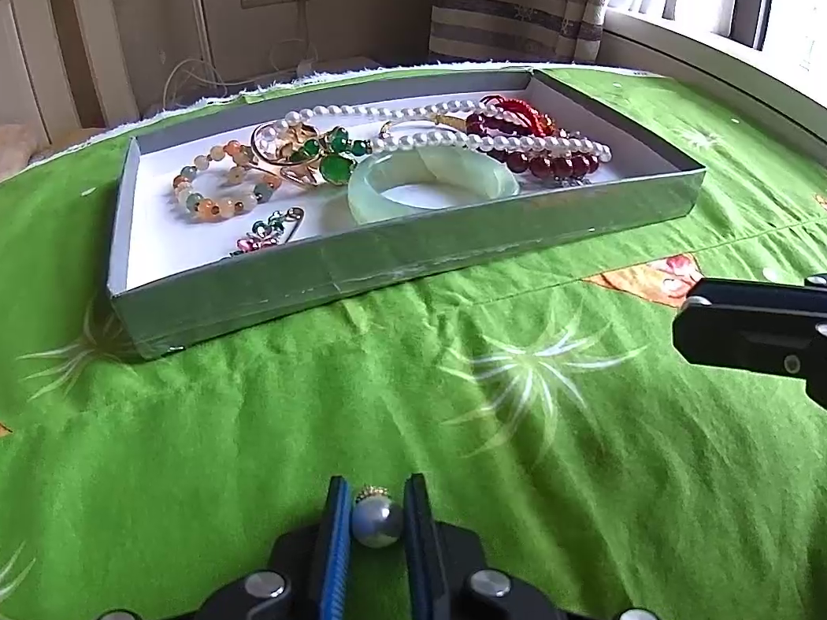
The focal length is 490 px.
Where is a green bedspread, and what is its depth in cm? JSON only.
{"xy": [221, 422], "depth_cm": 14.8}
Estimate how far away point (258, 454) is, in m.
0.141
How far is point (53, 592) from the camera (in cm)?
11.0
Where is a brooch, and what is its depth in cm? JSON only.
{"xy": [269, 229], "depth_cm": 20.0}
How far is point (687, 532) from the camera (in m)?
0.118
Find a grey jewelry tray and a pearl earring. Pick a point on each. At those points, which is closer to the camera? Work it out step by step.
Grey jewelry tray: pixel (402, 265), depth ≈ 17.9 cm
Pearl earring: pixel (378, 521), depth ≈ 11.8 cm
Depths: 11.8 < 17.9
Closer to the camera: pearl earring
